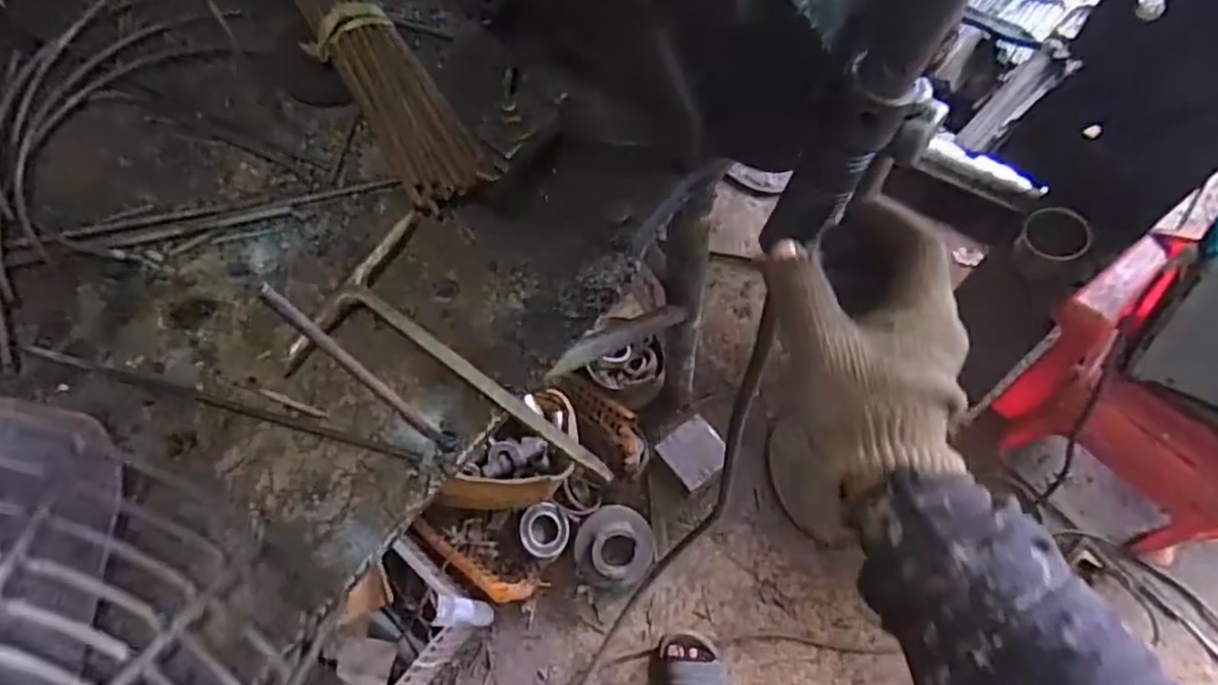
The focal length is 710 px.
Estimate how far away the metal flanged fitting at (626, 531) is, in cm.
122.5
